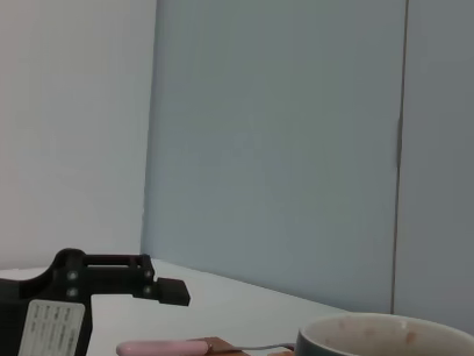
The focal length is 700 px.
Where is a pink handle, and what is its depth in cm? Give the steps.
Location: (131, 350)
Endpoints: (116, 349), (208, 349)
Span in the image = 208 − 116 = 92 px
Real span ≈ 5.8 cm
Depth = focal length × real span / span in the image = 700 × 5.8 / 92 = 44.1 cm
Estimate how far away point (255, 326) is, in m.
0.628
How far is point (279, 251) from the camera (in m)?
0.782
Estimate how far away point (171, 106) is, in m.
0.922
